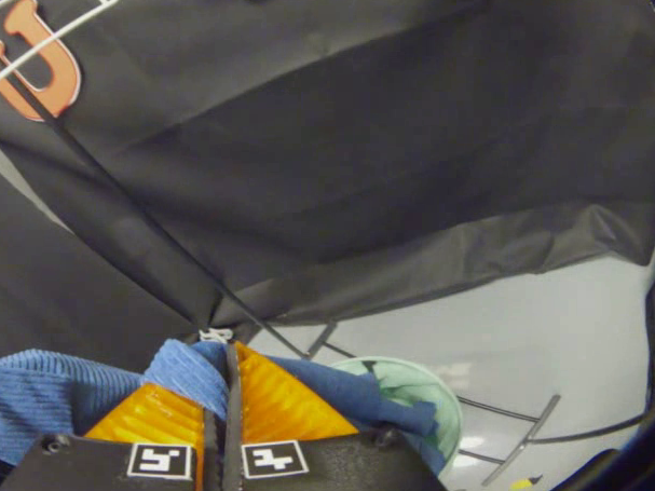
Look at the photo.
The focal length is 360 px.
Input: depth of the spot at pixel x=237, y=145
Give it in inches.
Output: Maybe 25.0 in.
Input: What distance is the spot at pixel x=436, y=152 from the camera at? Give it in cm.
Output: Roughly 76.9 cm from the viewpoint.
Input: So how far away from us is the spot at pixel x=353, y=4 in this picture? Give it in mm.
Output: Looks like 478 mm.
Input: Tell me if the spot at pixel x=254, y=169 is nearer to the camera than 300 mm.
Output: No
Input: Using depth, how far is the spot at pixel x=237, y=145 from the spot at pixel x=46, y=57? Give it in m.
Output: The distance is about 0.426 m.
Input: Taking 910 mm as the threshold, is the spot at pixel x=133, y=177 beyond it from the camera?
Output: No
